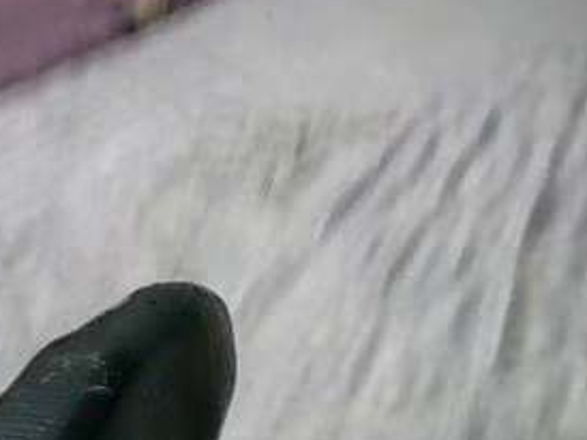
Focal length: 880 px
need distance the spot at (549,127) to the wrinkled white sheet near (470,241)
223 mm
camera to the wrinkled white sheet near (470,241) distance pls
579 mm
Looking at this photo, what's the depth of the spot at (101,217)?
699 mm
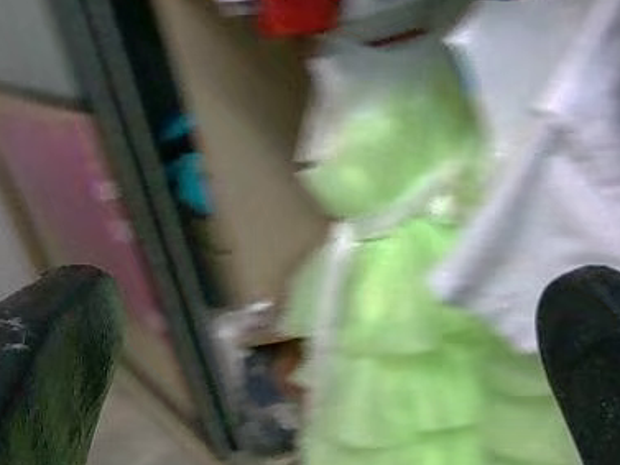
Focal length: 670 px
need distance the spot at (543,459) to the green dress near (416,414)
140 mm
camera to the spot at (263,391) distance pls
1080 mm
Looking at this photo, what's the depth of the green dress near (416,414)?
729 mm
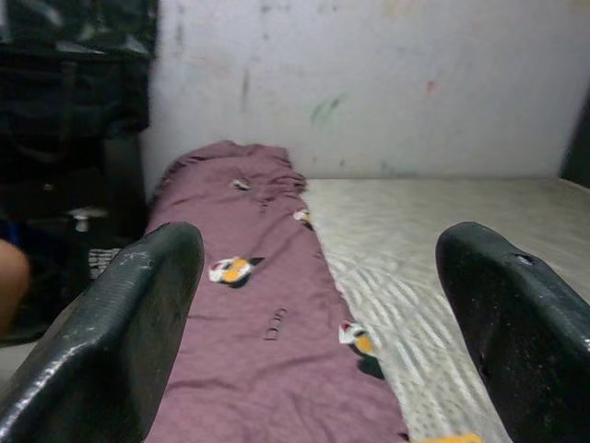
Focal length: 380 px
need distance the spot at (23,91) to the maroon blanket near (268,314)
800 mm
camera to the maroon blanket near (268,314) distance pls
706 mm
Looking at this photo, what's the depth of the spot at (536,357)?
64 mm
